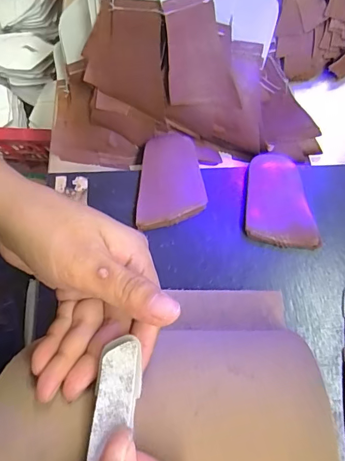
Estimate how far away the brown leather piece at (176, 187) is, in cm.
36.7
